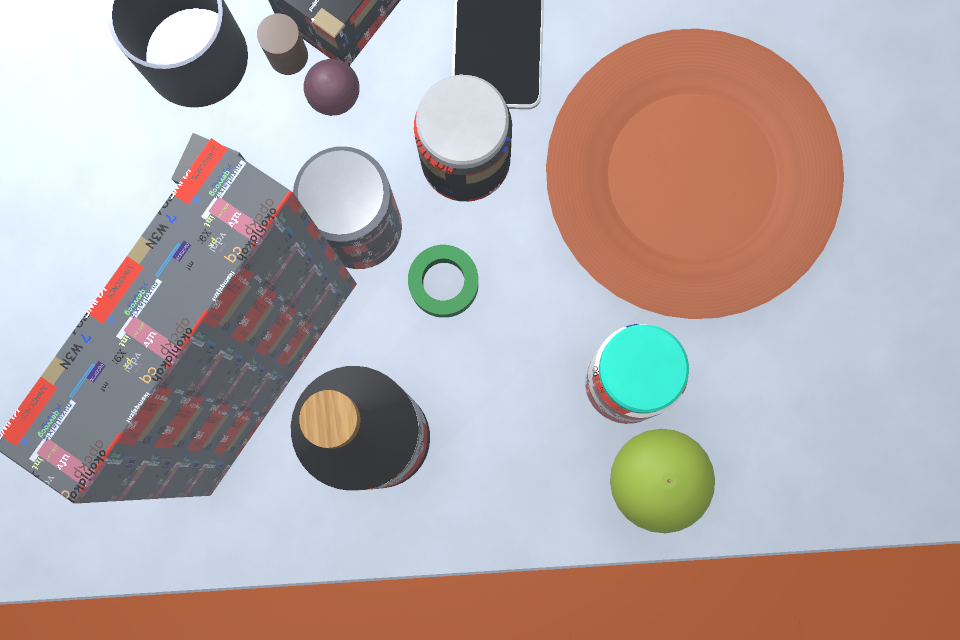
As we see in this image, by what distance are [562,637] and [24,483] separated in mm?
853

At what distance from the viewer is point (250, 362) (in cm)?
80.2

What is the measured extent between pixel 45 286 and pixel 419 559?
1.167 feet

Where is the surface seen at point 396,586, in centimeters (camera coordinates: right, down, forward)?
(-10.8, 34.5, 162.6)

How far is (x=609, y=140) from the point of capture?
0.972m

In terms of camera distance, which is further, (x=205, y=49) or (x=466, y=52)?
(x=466, y=52)

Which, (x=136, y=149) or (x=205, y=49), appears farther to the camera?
(x=136, y=149)

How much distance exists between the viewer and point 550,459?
948 millimetres

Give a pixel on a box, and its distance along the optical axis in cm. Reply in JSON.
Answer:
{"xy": [183, 343], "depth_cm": 64.6}

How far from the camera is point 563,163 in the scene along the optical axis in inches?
37.89

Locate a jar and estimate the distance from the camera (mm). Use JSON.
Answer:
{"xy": [637, 374], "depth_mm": 836}

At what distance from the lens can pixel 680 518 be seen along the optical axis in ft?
2.897

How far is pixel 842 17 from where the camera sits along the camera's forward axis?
989 mm

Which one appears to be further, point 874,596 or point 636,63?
point 874,596

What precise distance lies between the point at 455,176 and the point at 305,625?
35.77 inches

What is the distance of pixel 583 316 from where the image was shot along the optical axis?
961 millimetres

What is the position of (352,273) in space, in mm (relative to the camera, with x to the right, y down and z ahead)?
(-98, -36, 967)

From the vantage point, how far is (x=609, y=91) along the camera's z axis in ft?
3.186

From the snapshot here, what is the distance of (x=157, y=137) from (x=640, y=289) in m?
0.393
